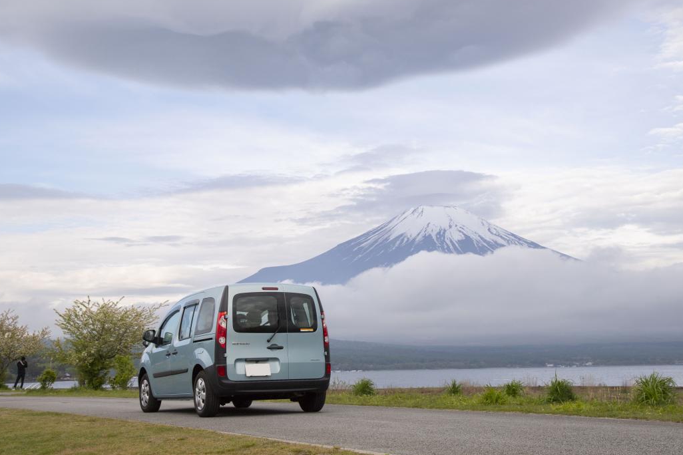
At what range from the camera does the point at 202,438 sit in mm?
9892

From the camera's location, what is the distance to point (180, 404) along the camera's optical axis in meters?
19.0

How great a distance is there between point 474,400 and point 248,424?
598 cm

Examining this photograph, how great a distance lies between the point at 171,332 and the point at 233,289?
2.39 metres

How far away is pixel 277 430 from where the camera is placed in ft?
35.5

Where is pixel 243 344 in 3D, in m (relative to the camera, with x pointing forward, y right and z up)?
(13.41, -1.66, -1.98)

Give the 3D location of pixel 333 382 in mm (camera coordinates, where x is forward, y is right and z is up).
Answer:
(24096, -254, -4744)

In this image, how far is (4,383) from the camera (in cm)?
4648

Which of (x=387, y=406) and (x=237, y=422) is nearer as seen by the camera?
(x=237, y=422)

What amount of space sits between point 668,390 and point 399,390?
500 inches

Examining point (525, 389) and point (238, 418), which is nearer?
point (238, 418)

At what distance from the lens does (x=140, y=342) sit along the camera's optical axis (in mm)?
34854

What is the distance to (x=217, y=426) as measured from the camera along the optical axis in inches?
462

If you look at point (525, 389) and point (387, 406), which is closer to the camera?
point (387, 406)

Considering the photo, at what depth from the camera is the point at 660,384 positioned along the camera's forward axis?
14.8 m

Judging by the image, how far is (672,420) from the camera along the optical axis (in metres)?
11.2

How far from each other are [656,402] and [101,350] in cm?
2552

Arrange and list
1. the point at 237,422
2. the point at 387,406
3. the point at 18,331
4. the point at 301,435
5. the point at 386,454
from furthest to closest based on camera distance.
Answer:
1. the point at 18,331
2. the point at 387,406
3. the point at 237,422
4. the point at 301,435
5. the point at 386,454

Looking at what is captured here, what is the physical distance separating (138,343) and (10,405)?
13705 millimetres

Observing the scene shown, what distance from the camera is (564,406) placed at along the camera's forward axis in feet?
45.1

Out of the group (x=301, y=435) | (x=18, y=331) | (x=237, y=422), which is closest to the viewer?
(x=301, y=435)

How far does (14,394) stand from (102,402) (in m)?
13.9

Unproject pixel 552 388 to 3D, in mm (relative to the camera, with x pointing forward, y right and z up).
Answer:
(16141, 4327, -3307)
